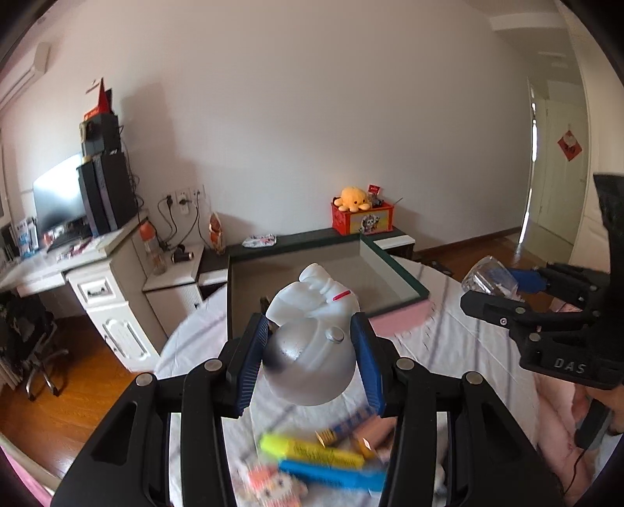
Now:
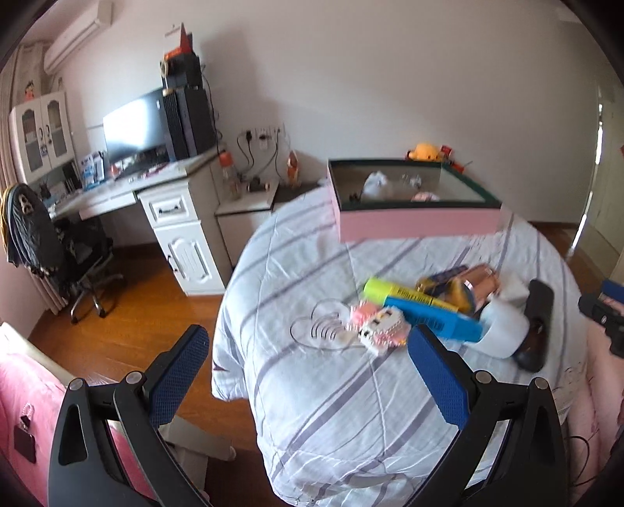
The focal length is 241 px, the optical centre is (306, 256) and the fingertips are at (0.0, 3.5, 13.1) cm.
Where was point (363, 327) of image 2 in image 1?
[257, 494]
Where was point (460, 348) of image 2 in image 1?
[366, 498]
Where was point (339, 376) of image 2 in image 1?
out of view
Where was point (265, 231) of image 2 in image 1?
[165, 361]
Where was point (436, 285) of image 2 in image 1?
[338, 437]
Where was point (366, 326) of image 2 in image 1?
[259, 495]
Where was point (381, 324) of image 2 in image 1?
[272, 496]
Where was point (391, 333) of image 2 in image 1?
[283, 501]
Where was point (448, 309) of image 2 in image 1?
[350, 464]
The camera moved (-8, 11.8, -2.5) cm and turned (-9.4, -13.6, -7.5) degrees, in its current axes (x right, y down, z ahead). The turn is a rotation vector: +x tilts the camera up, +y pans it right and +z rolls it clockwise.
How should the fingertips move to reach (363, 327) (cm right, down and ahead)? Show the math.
Match in image 1: (257, 494)
Lens distortion: too large to triangulate
Depth ≈ 19.0 cm
Right of the camera ≈ 4.7 cm
Down from the camera ≈ 5.8 cm
Offset = (right, down, depth) - fingertips = (4.7, 5.8, 19.0) - (0.0, 3.5, 13.1) = (4.7, 2.3, 5.9) cm
Between the fingers? no
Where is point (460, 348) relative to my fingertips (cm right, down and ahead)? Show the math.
Match in image 1: (366, 498)
Lens distortion: too large to triangulate
Depth ≈ 17.5 cm
Right of the camera ≈ 14.1 cm
Down from the camera ≈ 8.4 cm
Offset = (right, down, depth) - fingertips = (14.1, 8.4, 17.5) - (0.0, 3.5, 13.1) = (14.1, 4.9, 4.4) cm
Between the fingers? no
